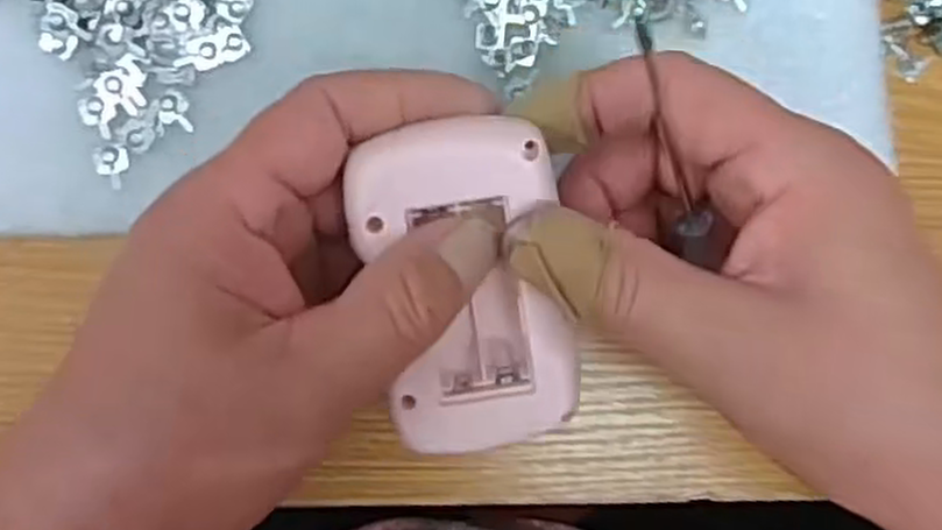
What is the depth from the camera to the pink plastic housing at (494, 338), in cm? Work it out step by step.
Edge pixels: (438, 120), (485, 452)
True size parallel to the image plane ≈ 8.6 cm
Size in pixels = √((485 − 438)² + (452 − 120)²) = 335 px
Focal length ≈ 920 px
Distance from the camera = focal length × true size / size in pixels = 920 × 8.6 / 335 = 23.6 cm
